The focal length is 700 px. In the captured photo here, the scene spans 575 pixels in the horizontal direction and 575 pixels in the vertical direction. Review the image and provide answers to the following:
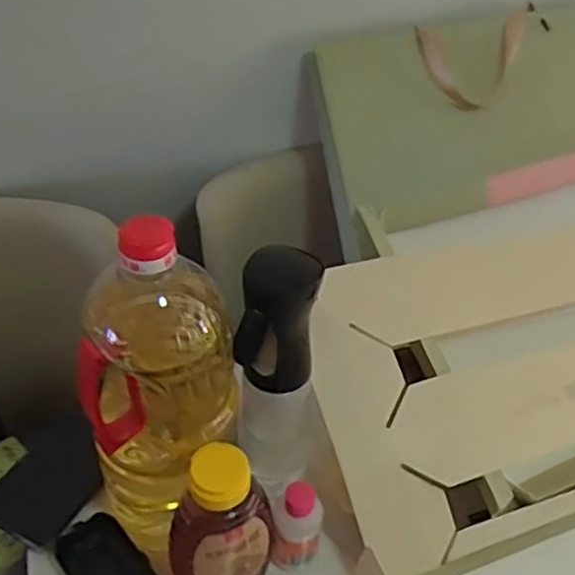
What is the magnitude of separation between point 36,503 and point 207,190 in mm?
408

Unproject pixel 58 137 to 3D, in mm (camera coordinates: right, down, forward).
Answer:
(-330, -217, 1015)

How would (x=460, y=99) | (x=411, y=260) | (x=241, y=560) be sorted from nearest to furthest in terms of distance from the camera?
(x=241, y=560) → (x=411, y=260) → (x=460, y=99)

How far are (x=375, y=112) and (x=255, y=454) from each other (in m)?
0.433

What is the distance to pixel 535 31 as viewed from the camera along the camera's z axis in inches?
32.41

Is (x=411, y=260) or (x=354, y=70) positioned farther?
(x=354, y=70)

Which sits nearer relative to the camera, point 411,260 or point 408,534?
point 408,534

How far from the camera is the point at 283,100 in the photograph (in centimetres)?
91.4

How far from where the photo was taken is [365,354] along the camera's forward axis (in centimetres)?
57.2

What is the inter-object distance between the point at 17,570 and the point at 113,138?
0.603m

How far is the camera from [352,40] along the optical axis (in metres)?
0.811

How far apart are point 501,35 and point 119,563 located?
2.300 feet

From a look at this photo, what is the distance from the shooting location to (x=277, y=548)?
1.790 ft

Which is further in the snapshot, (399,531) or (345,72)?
(345,72)

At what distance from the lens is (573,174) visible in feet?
2.388

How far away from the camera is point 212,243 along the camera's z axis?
88.3 centimetres

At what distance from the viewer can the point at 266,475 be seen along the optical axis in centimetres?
60.9

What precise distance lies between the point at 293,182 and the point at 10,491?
0.470 metres

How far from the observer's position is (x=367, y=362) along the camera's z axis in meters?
0.568

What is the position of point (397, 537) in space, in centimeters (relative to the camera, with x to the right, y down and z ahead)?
(8.5, 19.3, 54.0)

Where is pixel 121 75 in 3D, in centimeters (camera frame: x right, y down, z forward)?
(-20.5, -26.2, 86.7)

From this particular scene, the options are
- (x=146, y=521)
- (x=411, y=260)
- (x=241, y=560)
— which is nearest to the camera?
(x=241, y=560)

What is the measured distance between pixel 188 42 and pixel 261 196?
0.645 feet
